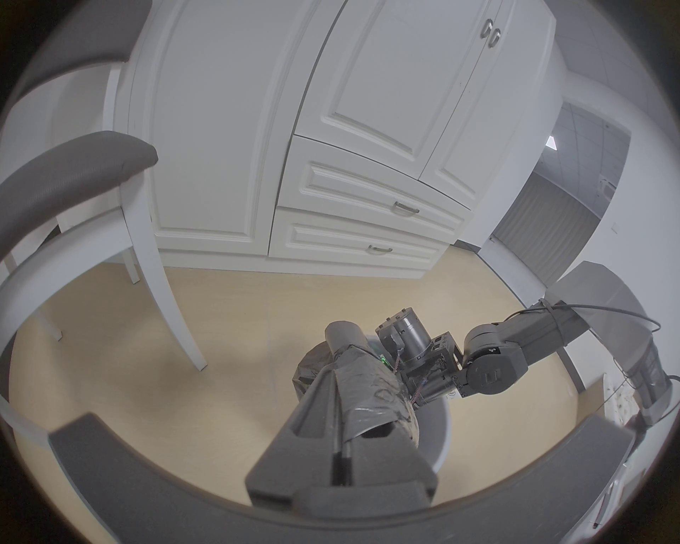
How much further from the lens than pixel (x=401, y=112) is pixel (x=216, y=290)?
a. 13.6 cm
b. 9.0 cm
a
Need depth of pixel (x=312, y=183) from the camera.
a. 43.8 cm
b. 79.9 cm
a
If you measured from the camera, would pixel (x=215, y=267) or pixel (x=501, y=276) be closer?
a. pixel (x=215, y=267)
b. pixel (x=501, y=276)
a
